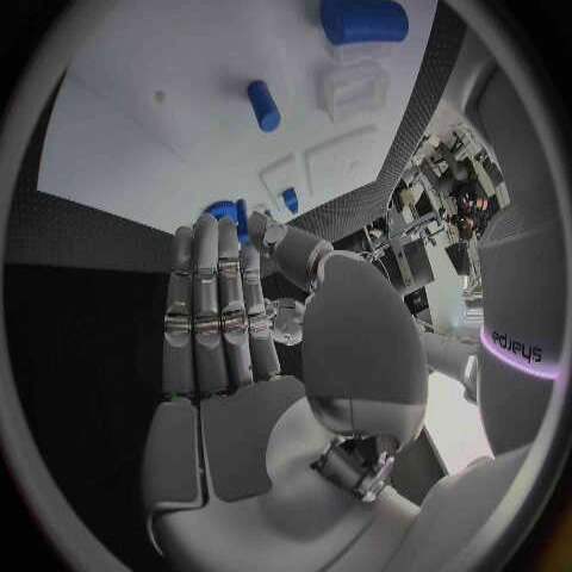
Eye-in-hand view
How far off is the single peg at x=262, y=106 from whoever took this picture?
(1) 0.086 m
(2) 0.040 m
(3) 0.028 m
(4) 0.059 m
1
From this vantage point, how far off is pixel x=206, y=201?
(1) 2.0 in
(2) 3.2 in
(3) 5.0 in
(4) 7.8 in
4
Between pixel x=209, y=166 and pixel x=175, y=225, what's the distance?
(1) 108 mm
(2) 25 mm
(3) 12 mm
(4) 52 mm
1
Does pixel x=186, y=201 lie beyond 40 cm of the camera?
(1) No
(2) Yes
1
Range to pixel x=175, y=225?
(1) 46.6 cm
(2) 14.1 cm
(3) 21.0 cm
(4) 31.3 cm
3
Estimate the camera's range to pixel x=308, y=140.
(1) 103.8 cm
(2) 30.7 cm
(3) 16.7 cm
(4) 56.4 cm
3
